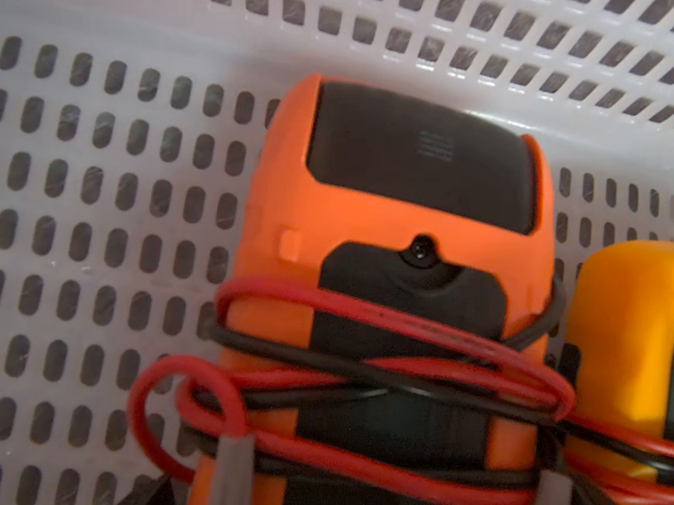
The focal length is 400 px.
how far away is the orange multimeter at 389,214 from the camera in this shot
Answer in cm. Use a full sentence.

Relative to the camera, the orange multimeter at 389,214 sits at a depth of 8.5 cm.

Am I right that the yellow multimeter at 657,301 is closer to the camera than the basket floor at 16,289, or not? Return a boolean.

True

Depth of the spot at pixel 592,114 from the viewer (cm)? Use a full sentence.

The spot at pixel 592,114 sits 14.6 cm from the camera.

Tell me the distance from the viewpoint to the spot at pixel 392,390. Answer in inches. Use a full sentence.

From the lens, the spot at pixel 392,390 is about 2.9 in away.

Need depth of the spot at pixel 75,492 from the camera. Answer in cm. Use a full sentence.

In this image, the depth of the spot at pixel 75,492 is roughly 12.8 cm.

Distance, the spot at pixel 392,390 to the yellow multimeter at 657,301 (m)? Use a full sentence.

distance from the spot at pixel 392,390 to the yellow multimeter at 657,301 is roughly 0.072 m

